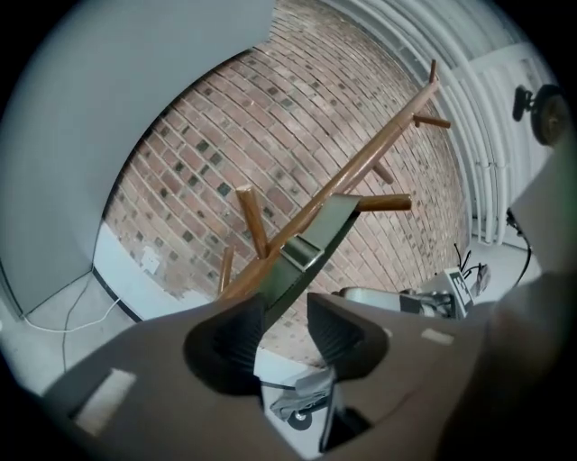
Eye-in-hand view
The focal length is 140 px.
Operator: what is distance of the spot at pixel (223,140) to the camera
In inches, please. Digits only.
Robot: 16.3
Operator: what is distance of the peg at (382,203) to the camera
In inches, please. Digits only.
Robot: 4.7
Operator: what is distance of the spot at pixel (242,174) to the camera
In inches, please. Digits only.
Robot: 17.8
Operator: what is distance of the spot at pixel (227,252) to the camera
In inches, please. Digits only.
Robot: 9.3
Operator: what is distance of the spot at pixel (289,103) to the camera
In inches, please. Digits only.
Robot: 16.5
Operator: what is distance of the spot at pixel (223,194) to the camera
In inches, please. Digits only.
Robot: 17.9
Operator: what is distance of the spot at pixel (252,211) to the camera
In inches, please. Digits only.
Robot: 5.0
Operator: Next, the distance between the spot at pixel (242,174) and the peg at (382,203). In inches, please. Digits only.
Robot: 17.9
